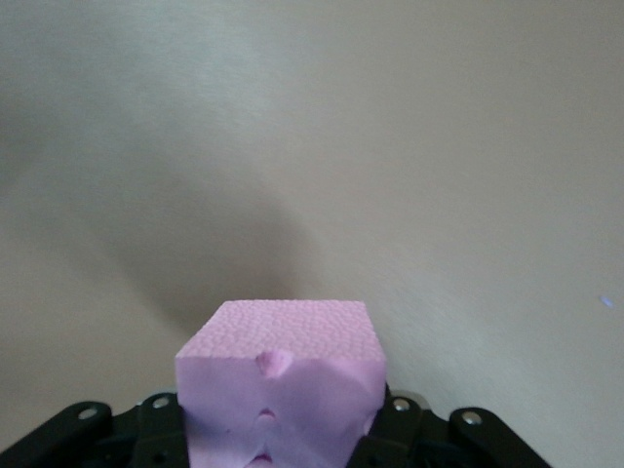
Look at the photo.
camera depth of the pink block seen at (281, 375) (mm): 104
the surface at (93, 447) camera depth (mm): 96
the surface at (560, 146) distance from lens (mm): 226
